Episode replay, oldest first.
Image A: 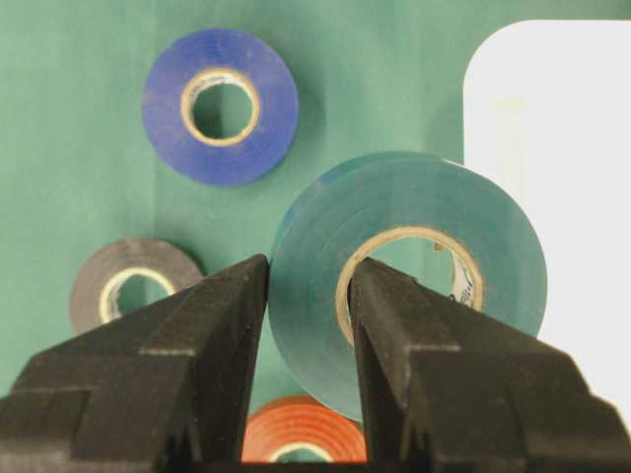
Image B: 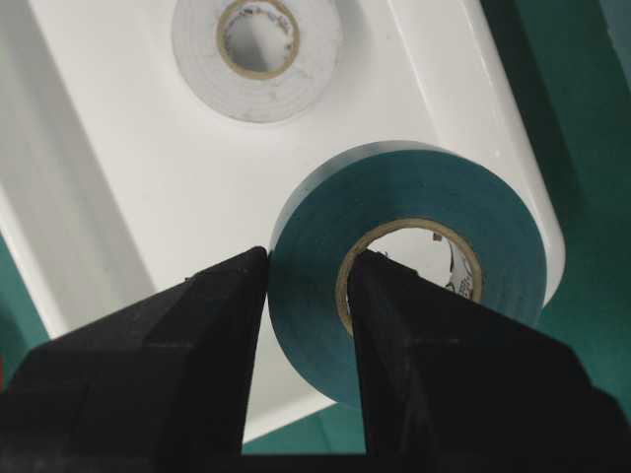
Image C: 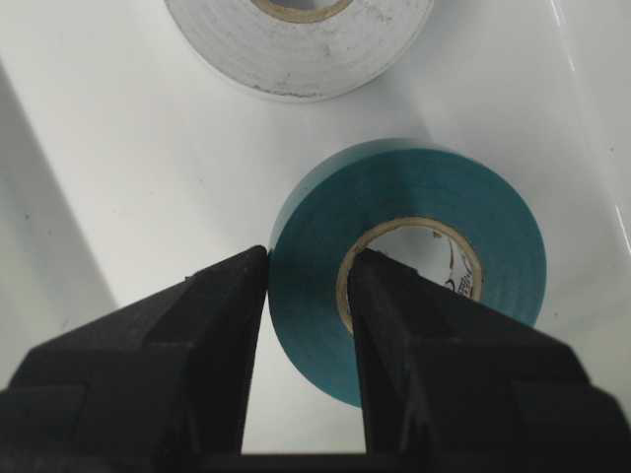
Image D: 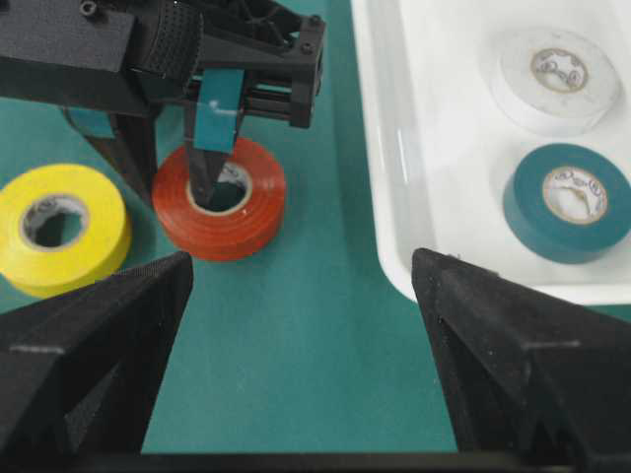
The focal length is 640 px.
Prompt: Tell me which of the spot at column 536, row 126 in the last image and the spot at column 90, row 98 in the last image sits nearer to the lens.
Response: The spot at column 90, row 98 in the last image

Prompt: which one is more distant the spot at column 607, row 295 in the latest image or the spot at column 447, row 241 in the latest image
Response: The spot at column 447, row 241 in the latest image

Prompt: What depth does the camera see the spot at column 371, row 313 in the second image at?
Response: 12.5 cm

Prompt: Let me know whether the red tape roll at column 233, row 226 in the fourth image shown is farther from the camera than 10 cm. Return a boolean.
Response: True

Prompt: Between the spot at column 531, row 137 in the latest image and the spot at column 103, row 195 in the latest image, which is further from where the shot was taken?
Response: The spot at column 531, row 137 in the latest image

